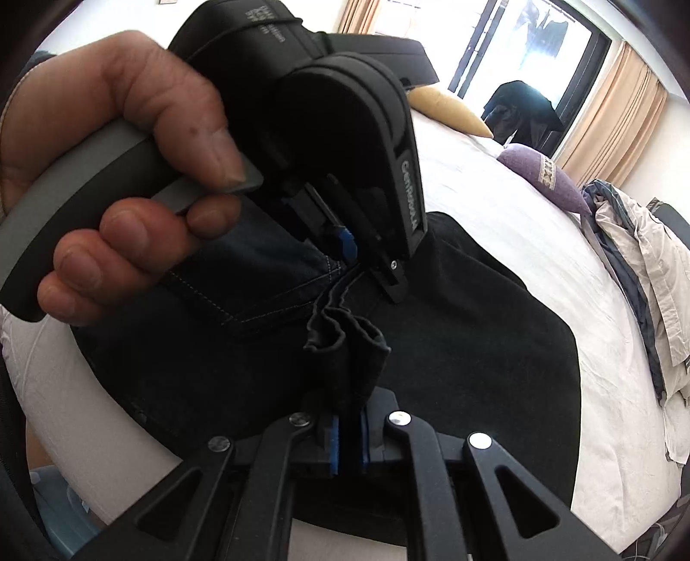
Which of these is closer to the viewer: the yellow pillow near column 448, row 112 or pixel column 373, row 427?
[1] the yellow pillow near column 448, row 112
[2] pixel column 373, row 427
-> 2
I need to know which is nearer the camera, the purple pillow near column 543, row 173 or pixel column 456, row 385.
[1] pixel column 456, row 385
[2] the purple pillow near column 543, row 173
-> 1
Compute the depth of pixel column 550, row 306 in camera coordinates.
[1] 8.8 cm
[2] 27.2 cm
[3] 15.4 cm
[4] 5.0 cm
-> 2
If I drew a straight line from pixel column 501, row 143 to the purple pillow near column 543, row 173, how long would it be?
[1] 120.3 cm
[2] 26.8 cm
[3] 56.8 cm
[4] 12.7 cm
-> 1
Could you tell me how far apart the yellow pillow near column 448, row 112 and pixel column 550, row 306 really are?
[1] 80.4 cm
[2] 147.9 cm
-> 1
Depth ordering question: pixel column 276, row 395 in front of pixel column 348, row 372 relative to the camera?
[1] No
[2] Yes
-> 1
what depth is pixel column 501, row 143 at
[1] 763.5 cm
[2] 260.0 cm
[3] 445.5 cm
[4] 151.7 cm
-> 4
